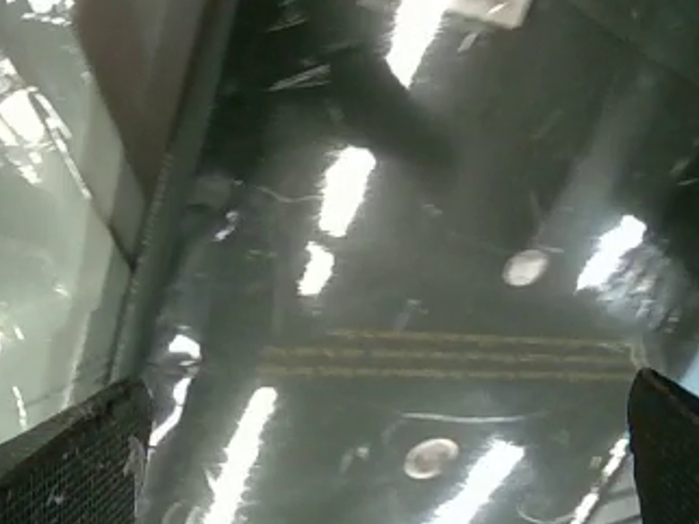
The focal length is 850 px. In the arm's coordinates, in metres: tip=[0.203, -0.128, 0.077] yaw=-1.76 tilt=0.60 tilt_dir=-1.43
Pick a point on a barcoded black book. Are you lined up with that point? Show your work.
Barcoded black book: pixel (469, 253)
Spot straight below the gripper: (305, 292)
Error right in the picture ~ 0.035 m
Error up in the picture ~ -0.001 m
Picture right, in the arm's axes = (cos(yaw), sin(yaw)) = (cos(-1.76), sin(-1.76)) = (-0.188, -0.982)
Picture up, in the arm's axes = (-sin(yaw), cos(yaw)) = (0.982, -0.188)
Move = error right * picture right + error up * picture up = 0.035 * (-0.188, -0.982) + (-0.001) * (0.982, -0.188) = (-0.008, -0.034) m
Goal = tip + move = (0.203, -0.128) + (-0.008, -0.034) = (0.195, -0.162) m
Distance to move = sqrt((-0.008)**2 + (-0.034)**2) = 0.035 m
Lined up (within 0.02 m)? 0.035 >= 0.02, so no
